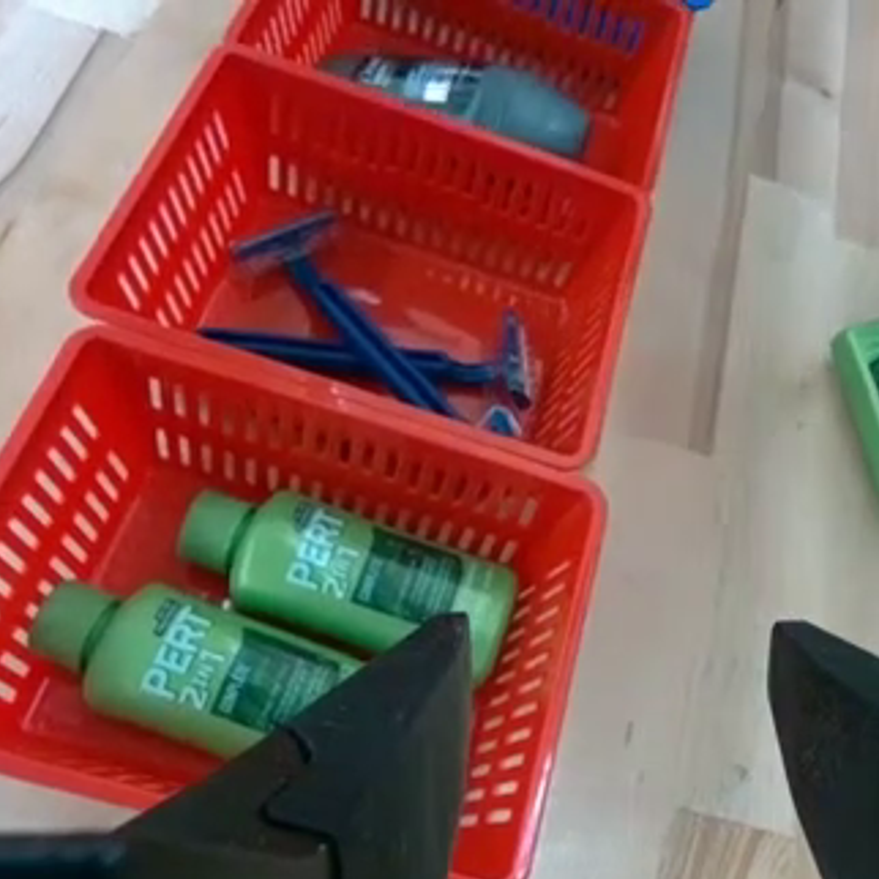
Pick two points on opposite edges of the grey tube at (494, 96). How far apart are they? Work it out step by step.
Physical span ≈ 8.9 cm
Opposite edges: (369, 55), (589, 128)
Apparent span = √((589 − 369)² + (128 − 55)²) = 232 px
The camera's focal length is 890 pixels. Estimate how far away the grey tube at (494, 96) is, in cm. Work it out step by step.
Distance from the camera = focal length × physical span ÷ apparent span = 890 × 8.9 ÷ 232 = 34.1 cm
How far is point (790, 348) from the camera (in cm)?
36.3
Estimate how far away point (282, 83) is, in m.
0.29
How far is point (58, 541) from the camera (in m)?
0.24
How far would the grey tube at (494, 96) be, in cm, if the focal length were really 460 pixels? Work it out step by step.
Distance from the camera = focal length × physical span ÷ apparent span = 460 × 8.9 ÷ 232 = 17.6 cm
